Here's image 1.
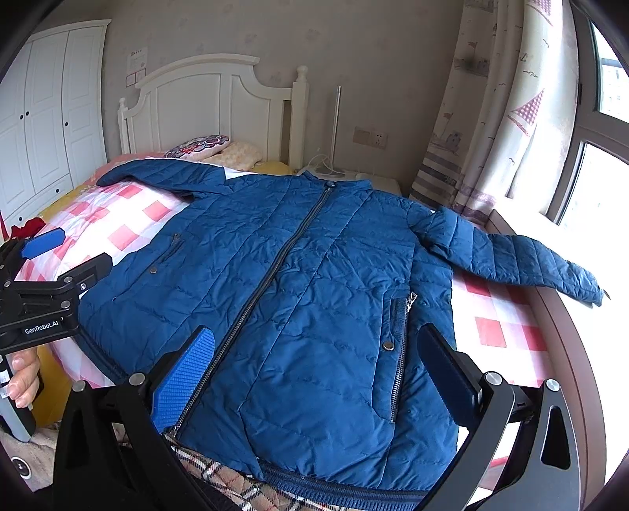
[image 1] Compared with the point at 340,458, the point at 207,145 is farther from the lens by 84 cm.
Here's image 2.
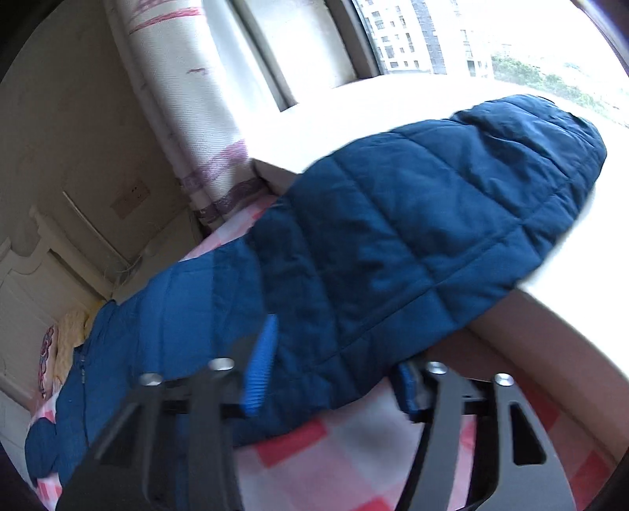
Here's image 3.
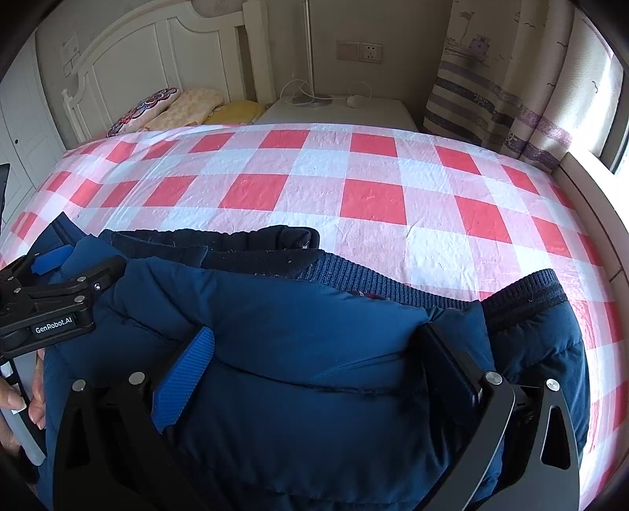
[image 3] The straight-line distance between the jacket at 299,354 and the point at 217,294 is 5 cm.
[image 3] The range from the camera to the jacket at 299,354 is 10 cm.
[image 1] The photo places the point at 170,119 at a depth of 118 cm.
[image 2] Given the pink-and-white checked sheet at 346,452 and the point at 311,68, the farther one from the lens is the point at 311,68.
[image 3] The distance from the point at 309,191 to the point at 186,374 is 18 cm.
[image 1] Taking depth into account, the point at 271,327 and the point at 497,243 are 49 cm apart.
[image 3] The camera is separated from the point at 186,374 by 8 cm.
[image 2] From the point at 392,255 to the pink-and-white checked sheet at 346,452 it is 12 cm.
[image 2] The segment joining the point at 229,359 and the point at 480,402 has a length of 9 cm.
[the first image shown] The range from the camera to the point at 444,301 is 33 cm.
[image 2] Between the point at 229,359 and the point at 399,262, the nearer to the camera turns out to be the point at 229,359.
